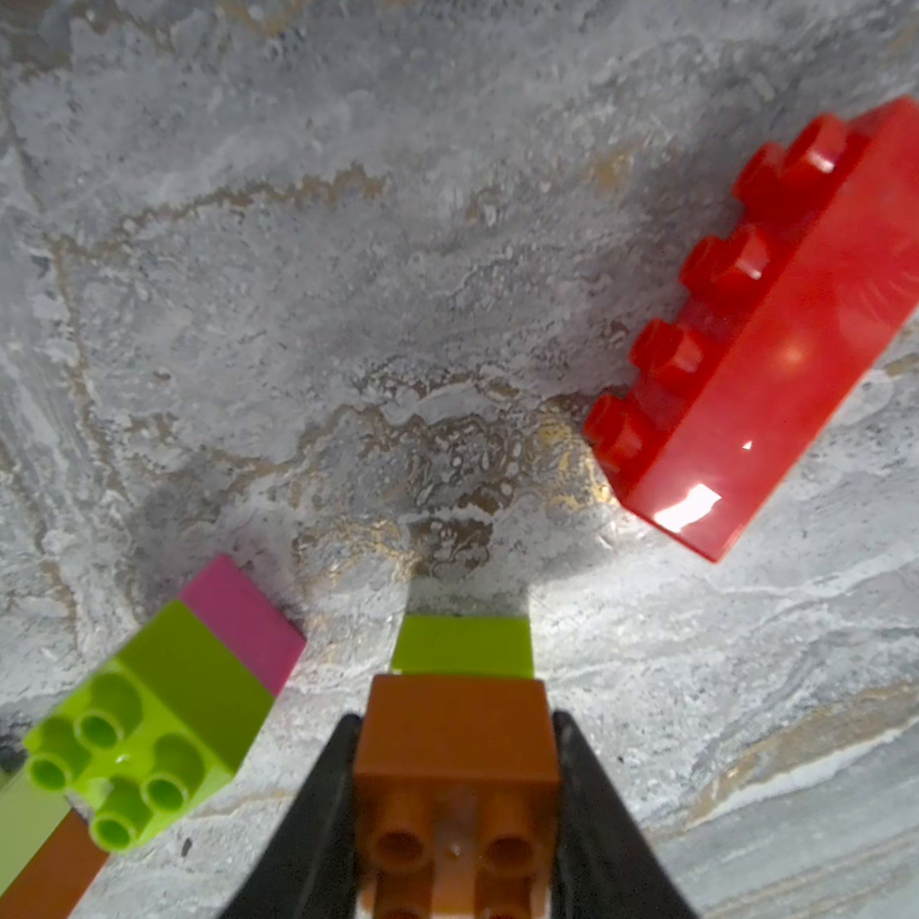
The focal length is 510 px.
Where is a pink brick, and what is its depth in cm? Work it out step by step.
Pixel: (225, 601)
Opposite edges: (200, 573), (292, 670)
Apparent size = sqrt((292 - 200)^2 + (670 - 573)^2) = 134 px
True size ≈ 3.0 cm
Distance from the camera = focal length * true size / apparent size = 510 * 3.0 / 134 = 11.4 cm
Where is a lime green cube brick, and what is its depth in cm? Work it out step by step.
Pixel: (148, 735)
Opposite edges: (94, 674), (207, 796)
Apparent size = sqrt((207 - 94)^2 + (796 - 674)^2) = 166 px
True size ≈ 3.0 cm
Distance from the camera = focal length * true size / apparent size = 510 * 3.0 / 166 = 9.2 cm
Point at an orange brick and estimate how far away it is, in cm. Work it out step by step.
Pixel: (455, 751)
Opposite edges: (355, 796), (557, 796)
Apparent size = 557 - 355 = 202 px
True size ≈ 2.9 cm
Distance from the camera = focal length * true size / apparent size = 510 * 2.9 / 202 = 7.3 cm
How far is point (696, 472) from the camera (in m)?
0.082
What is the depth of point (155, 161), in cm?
10.6
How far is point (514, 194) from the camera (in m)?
0.102
